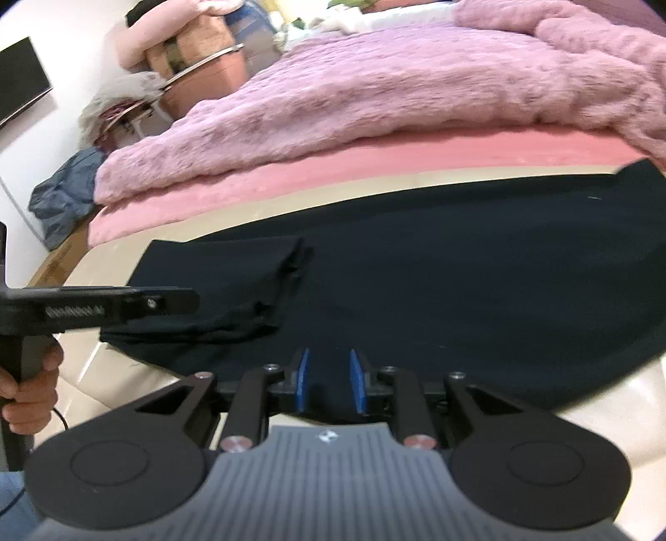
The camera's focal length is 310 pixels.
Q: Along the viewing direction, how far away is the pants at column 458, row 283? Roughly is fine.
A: 21 centimeters
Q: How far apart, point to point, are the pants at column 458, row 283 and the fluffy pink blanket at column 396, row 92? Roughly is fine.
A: 29 centimeters
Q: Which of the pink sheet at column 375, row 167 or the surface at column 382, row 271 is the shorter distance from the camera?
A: The surface at column 382, row 271
